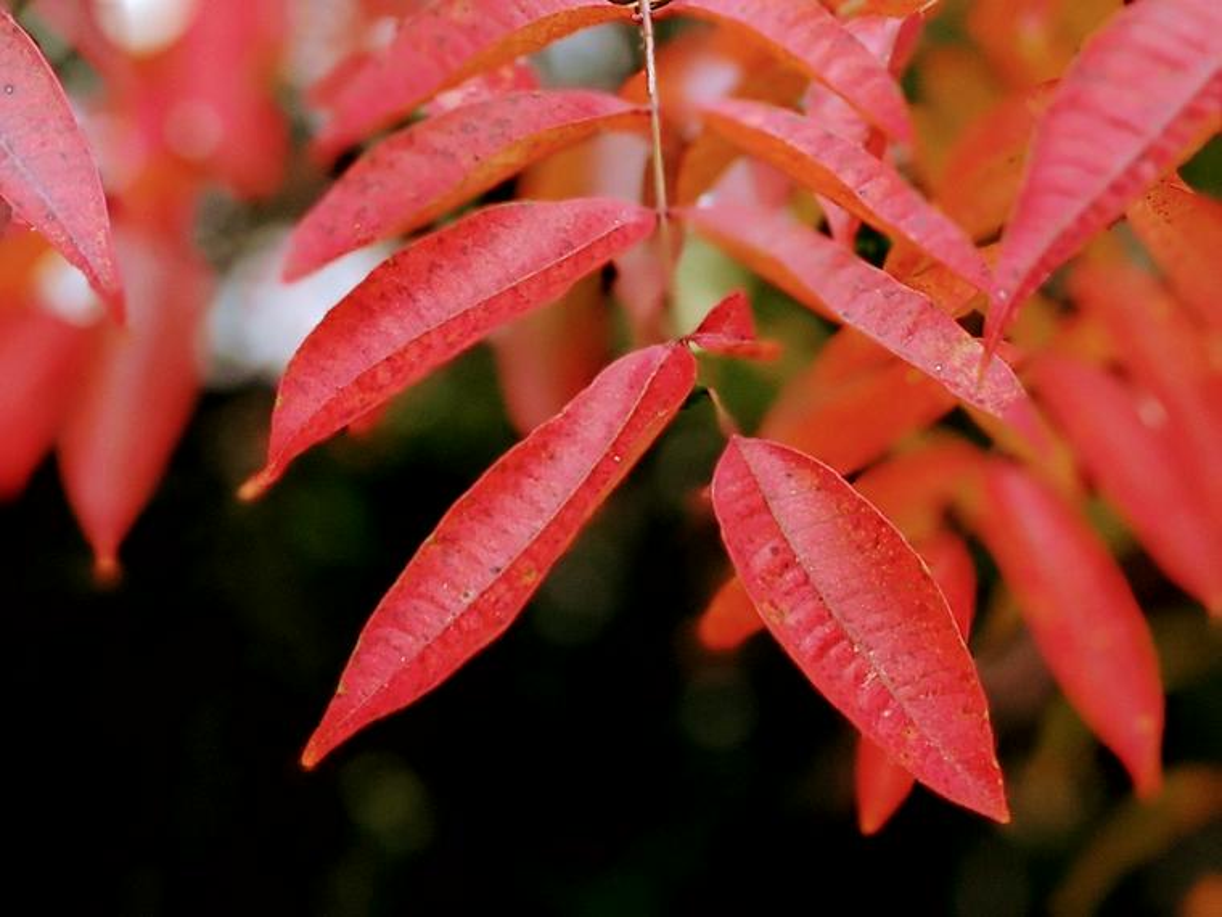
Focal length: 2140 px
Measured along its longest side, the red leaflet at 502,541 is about 6 cm.
